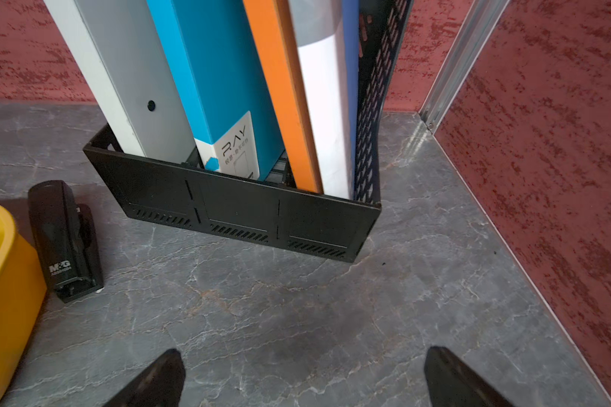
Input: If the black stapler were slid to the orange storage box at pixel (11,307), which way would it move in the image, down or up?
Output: down
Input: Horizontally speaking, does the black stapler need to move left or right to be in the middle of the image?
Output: right
